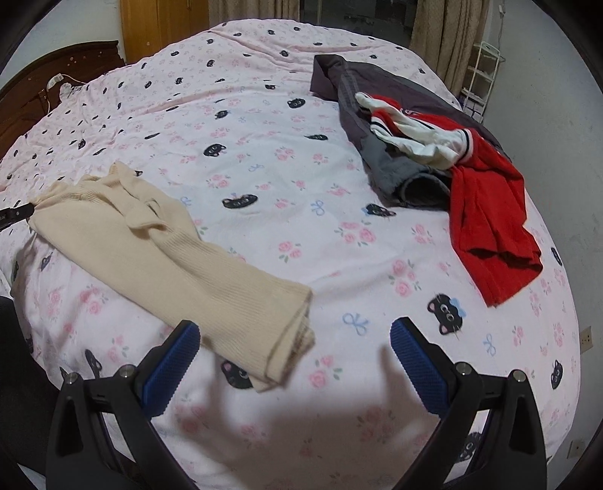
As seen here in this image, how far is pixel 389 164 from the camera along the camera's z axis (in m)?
0.218

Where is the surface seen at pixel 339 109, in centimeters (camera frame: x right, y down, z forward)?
(7.5, -24.5, 33.5)

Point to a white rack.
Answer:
(479, 75)

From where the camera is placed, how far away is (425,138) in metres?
0.227

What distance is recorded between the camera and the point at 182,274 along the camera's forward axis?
150mm

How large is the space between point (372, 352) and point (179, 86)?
0.881 m

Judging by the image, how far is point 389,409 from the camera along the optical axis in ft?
0.369

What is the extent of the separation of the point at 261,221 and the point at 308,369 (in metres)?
0.123

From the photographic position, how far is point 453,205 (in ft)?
0.650

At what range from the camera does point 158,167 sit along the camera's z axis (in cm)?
24.4

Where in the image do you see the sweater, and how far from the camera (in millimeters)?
(161, 256), 156 millimeters

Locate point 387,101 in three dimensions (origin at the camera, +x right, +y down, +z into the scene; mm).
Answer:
(141, -232, 280)

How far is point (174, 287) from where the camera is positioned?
0.475ft

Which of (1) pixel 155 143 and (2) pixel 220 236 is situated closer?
(2) pixel 220 236

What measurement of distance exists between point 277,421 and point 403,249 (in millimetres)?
158

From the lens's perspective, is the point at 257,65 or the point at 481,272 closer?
the point at 481,272

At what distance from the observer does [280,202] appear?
20.9 centimetres

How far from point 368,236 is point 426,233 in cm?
6.8

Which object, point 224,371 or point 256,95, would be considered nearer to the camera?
point 224,371
